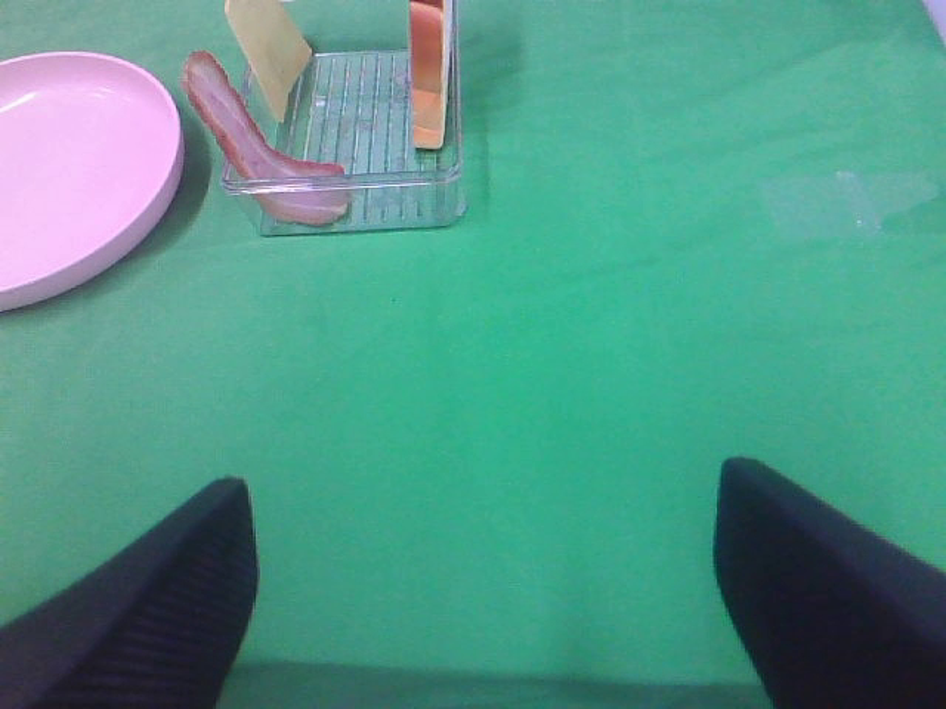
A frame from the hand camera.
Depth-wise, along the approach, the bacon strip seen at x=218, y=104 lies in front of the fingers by 12.1 in.
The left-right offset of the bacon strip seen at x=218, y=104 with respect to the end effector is 5.0 in to the left.
